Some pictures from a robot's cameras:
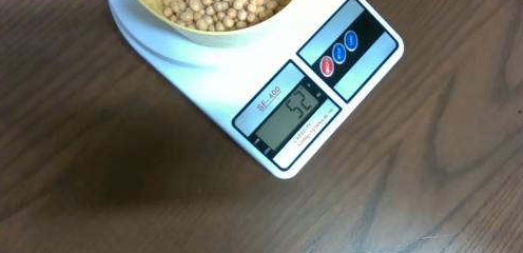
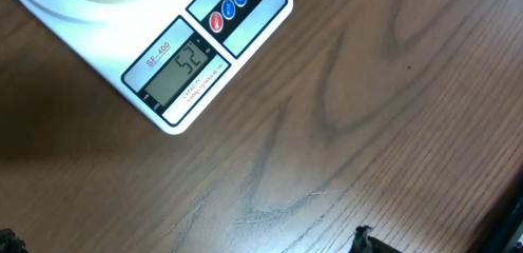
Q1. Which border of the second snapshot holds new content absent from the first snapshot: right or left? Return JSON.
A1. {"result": "right"}

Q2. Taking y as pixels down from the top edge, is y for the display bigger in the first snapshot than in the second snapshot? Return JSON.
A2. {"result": "yes"}

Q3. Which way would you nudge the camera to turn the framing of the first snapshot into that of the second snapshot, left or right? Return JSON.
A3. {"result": "right"}

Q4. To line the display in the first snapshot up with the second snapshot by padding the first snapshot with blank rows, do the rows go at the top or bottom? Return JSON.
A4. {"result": "bottom"}

